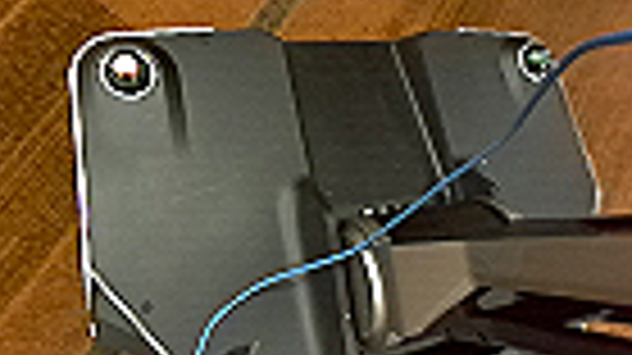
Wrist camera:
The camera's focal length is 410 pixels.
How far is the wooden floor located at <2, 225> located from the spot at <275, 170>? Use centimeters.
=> About 47.4 centimeters.
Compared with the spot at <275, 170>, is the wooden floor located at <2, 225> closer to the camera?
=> No.
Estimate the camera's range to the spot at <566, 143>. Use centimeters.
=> About 59.6 centimeters.
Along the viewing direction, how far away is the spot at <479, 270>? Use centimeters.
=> About 29.0 centimeters.
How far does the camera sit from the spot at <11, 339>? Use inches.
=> About 23.7 inches.
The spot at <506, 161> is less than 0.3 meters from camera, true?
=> No.
